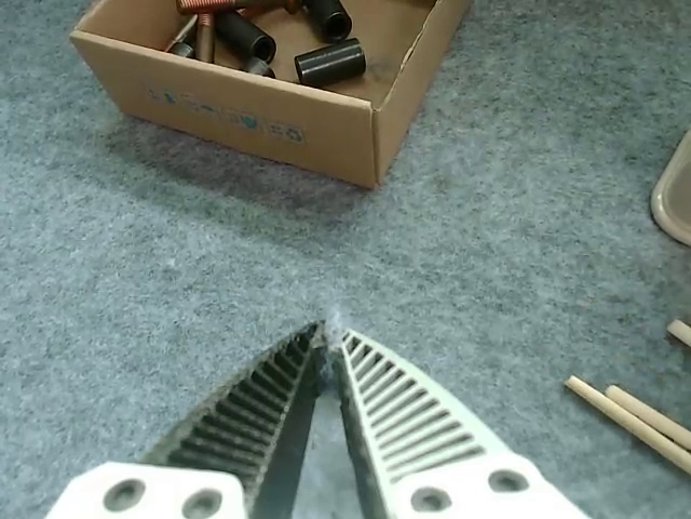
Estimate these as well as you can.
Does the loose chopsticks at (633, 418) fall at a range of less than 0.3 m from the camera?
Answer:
Yes
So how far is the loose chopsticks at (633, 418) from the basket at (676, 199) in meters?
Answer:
0.094
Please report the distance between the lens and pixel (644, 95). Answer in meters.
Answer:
0.249
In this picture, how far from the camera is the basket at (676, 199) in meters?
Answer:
0.203
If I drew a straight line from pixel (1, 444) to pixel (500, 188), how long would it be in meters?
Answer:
0.232
